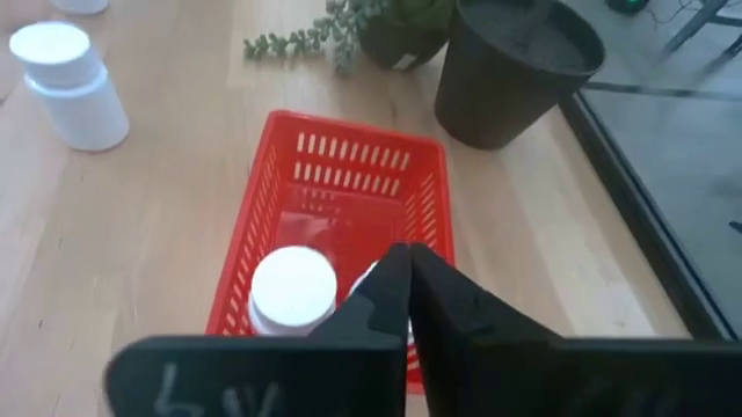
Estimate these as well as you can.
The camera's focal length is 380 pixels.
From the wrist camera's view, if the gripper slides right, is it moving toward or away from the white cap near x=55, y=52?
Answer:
Away from.
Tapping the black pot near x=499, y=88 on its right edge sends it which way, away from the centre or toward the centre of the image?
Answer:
Toward the centre.
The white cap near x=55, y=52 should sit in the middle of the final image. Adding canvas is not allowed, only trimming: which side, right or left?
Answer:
Right.
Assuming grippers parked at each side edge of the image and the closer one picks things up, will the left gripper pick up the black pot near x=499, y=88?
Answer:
No.
